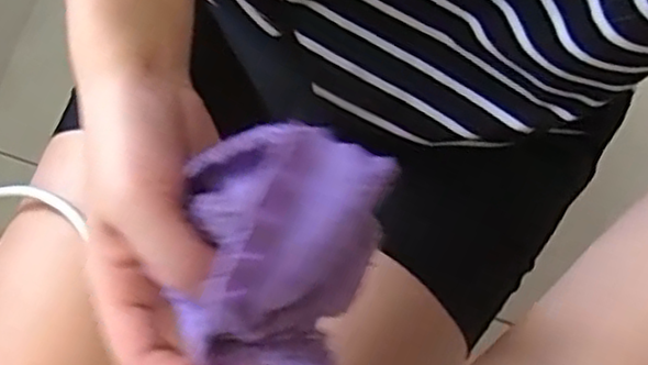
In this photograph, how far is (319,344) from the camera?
0.287 meters

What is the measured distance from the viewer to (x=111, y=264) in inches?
10.99

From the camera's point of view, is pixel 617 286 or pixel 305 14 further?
pixel 305 14

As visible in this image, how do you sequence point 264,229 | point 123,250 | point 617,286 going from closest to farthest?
point 264,229 < point 123,250 < point 617,286

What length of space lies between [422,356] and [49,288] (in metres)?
0.198

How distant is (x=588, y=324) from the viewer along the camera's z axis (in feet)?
1.030

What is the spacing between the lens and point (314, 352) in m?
0.284

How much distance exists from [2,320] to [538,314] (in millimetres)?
264

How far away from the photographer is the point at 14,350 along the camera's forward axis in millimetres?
358

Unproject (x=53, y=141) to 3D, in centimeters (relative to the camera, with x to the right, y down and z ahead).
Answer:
(-16.9, -2.5, 44.0)

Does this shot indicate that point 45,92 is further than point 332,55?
Yes

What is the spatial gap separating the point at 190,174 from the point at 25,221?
18.0 cm

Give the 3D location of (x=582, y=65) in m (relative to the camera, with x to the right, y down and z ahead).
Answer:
(0.111, -0.051, 0.326)

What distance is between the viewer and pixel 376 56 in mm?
389

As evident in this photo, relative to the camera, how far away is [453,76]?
38.7 cm

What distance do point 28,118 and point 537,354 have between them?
670 mm

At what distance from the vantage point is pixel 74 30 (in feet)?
1.000

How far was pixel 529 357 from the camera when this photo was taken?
316 mm

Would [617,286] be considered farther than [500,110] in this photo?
No

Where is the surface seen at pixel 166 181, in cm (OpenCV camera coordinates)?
(-5.9, 0.0, 26.9)

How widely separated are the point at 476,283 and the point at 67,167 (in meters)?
0.269

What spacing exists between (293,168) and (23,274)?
216 millimetres

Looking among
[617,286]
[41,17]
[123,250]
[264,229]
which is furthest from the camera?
[41,17]
